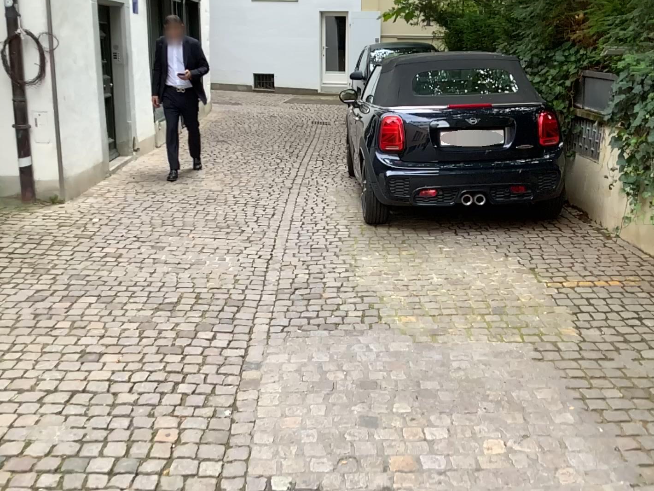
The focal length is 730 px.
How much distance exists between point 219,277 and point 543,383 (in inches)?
93.3

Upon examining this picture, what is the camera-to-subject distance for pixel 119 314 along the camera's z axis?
4.20 metres

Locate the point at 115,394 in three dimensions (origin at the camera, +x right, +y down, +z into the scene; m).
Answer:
(-0.92, 0.65, 3.26)

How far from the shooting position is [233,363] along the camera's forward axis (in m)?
3.61

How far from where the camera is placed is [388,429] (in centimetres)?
298

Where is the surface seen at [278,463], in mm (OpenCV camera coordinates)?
(-180, 805, 2751)

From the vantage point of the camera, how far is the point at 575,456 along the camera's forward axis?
2751mm

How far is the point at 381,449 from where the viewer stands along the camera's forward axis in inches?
111

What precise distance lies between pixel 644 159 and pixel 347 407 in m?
2.70

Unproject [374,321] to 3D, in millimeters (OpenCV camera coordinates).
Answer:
(269, 427, 4130)

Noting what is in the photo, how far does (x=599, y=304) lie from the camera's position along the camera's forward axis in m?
4.33

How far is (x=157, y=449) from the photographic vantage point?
2834mm

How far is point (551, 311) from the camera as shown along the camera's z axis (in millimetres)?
4237

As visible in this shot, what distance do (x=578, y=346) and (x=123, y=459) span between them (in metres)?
2.29

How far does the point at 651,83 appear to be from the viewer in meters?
4.49
